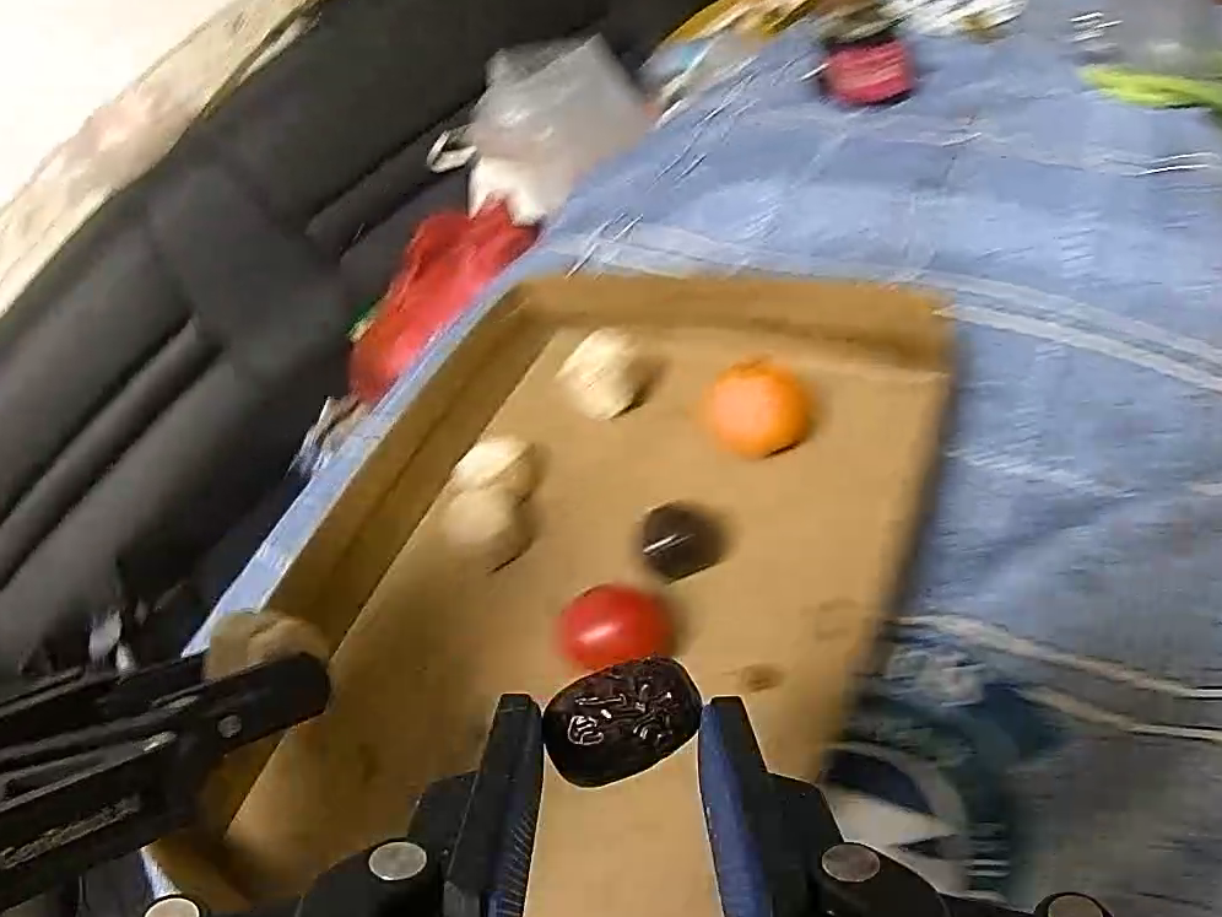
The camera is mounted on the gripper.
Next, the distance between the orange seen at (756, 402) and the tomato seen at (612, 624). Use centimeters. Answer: Roughly 9.5 cm.
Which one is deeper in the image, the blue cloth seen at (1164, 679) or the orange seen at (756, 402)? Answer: The orange is more distant.
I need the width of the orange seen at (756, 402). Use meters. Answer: About 0.038 m across.
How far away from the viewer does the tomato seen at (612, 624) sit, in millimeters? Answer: Estimated at 225 mm.
